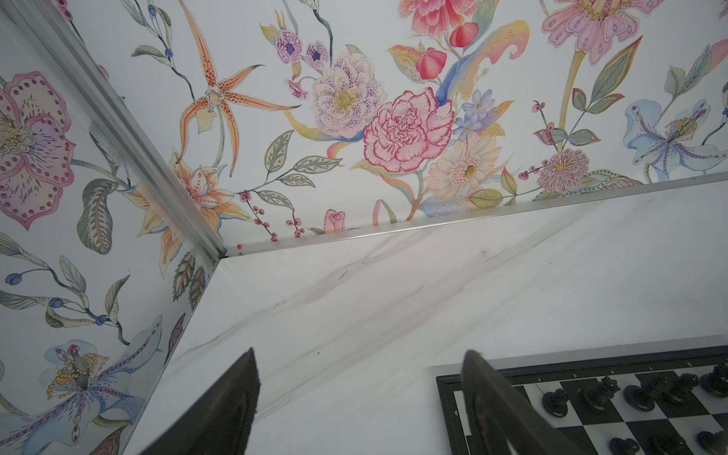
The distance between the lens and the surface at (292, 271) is 47.5 centimetres.
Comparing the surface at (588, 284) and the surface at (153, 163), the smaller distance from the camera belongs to the surface at (588, 284).
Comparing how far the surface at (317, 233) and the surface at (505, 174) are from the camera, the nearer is the surface at (505, 174).
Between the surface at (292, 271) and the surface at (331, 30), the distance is 36.6 centimetres.
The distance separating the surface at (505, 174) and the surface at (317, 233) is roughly 39.3 centimetres.
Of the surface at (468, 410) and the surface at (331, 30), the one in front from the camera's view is the surface at (468, 410).
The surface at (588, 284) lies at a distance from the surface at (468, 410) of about 38.0 centimetres.
